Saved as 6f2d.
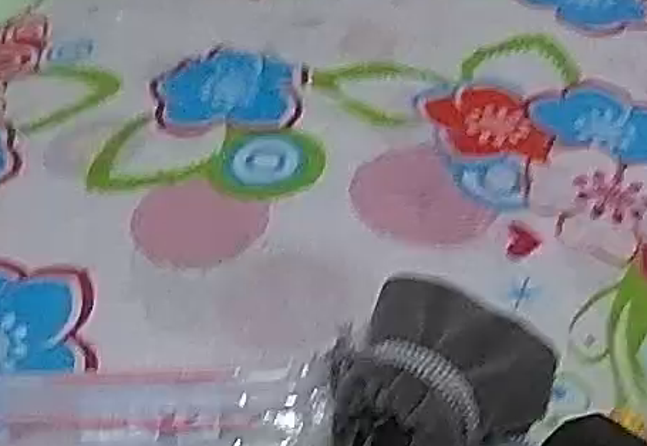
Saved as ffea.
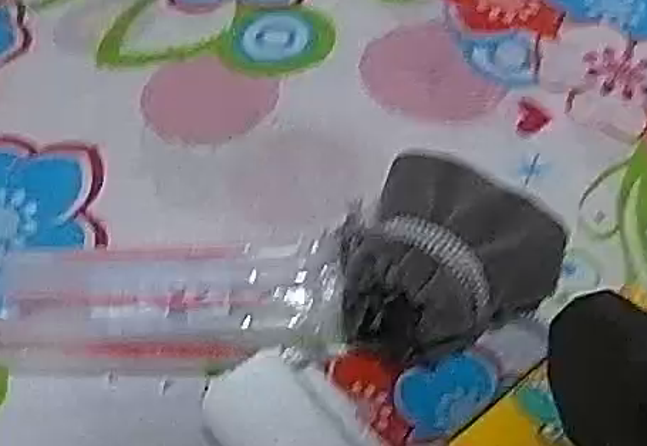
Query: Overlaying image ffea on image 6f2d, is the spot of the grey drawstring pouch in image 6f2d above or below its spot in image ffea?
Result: below
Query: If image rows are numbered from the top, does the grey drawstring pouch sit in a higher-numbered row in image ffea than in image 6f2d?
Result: no
